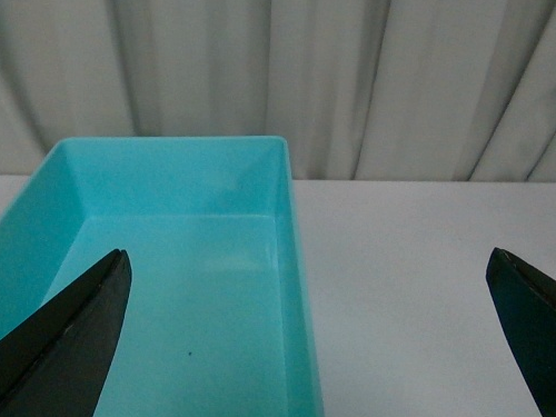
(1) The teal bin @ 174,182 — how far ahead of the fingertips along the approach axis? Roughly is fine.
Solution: 0.34 m
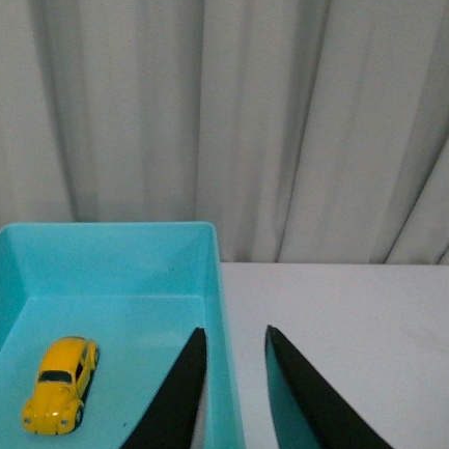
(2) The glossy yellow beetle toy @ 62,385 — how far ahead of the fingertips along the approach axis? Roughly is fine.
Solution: 0.17 m
